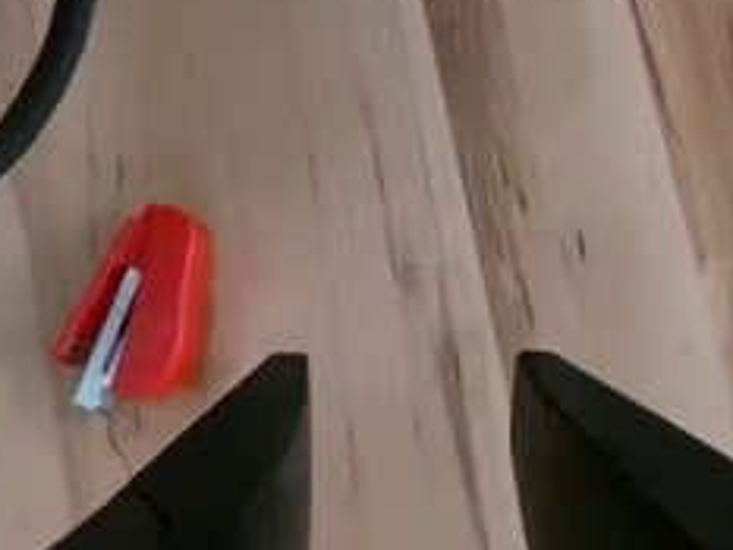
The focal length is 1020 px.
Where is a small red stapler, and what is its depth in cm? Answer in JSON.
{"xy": [139, 306], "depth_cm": 20.6}
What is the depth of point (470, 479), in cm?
20.9
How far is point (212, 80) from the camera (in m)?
0.23
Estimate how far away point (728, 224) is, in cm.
21.5
